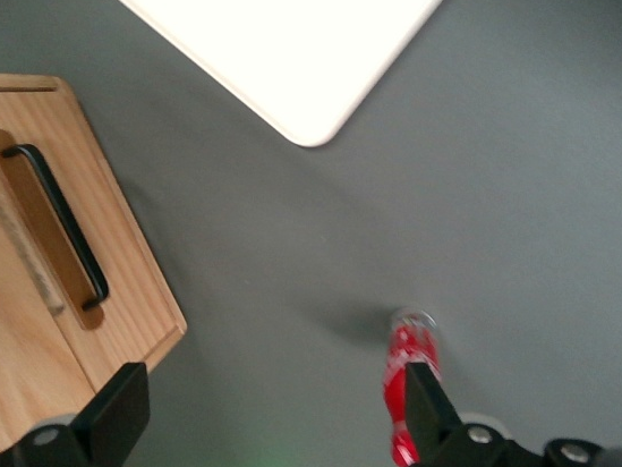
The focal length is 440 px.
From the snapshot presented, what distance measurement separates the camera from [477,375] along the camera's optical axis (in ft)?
1.678

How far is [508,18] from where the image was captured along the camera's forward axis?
38.9 cm

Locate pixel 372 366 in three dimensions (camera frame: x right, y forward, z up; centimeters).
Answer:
(7.4, 53.8, -16.2)

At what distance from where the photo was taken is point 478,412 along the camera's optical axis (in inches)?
20.73

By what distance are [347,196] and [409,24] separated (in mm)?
179

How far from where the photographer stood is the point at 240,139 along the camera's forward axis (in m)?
0.478

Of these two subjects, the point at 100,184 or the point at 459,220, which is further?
the point at 100,184

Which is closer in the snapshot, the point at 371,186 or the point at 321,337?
the point at 371,186

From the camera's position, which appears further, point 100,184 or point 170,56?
point 100,184

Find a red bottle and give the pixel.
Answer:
(397, 384)

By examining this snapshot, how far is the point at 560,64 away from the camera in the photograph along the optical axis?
1.286ft

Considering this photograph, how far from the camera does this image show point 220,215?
514mm

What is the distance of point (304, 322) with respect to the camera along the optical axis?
53.8 cm

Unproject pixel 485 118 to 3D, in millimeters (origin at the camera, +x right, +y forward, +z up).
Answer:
(168, 420, 111)

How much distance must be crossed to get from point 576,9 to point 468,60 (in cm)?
9.4

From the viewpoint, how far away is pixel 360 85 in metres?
0.431

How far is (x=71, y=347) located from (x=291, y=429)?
32.2 centimetres

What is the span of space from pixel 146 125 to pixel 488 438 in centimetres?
49.2
